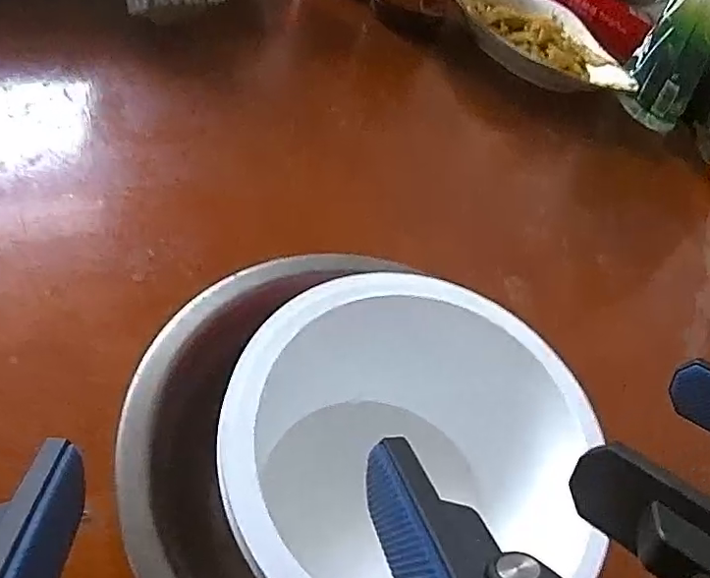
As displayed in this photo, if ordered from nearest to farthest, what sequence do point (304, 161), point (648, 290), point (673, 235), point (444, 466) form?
point (444, 466)
point (304, 161)
point (648, 290)
point (673, 235)

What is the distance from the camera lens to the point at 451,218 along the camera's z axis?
31.0 cm

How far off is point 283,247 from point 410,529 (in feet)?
0.583

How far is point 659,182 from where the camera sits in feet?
1.435

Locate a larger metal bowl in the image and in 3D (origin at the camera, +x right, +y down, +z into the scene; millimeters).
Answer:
(169, 473), at (-45, 46, 139)

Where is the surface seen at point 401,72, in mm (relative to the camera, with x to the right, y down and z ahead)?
(36, -147, 395)

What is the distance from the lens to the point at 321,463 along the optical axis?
0.597ft

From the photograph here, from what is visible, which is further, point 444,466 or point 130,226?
point 130,226

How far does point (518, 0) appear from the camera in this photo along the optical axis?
1.715ft

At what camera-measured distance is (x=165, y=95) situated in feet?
0.978

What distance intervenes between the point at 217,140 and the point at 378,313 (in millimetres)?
157

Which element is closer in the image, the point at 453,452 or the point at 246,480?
the point at 246,480

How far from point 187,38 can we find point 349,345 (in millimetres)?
257

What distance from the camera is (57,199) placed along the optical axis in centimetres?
23.1

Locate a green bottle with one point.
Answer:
(689, 30)

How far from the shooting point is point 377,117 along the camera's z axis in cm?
34.7

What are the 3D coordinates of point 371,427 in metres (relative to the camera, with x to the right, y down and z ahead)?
(0.006, 0.045, 0.194)

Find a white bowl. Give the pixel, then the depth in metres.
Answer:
(434,394), 0.195 metres

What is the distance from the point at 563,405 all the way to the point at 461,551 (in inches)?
3.79

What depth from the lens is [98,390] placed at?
0.189m

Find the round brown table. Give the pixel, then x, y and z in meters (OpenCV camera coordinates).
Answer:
(139, 158), at (-0.098, -0.061, 0.263)
